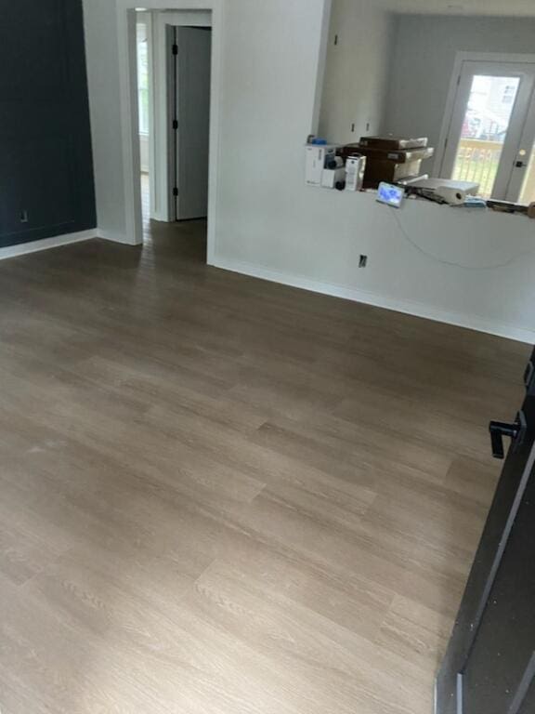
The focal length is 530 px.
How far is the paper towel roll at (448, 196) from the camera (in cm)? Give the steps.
Endpoints: (434, 192), (465, 199)
Physical size: about 22.4 cm
Size in pixels = sqrt((465 - 434)^2 + (199 - 192)^2) = 32 px
Depth = focal length * physical size / size in pixels = 530 * 22.4 / 32 = 371.0 cm
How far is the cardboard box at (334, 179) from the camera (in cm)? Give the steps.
Endpoints: (321, 177), (345, 177)
Physical size: about 18.5 cm
Size in pixels = 345 - 321 = 24 px
Depth = focal length * physical size / size in pixels = 530 * 18.5 / 24 = 408.5 cm
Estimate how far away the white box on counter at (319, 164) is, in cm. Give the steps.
Endpoints: (319, 144), (319, 185)
Physical size: about 31.8 cm
Size in pixels = 185 - 144 = 41 px
Depth = focal length * physical size / size in pixels = 530 * 31.8 / 41 = 411.1 cm
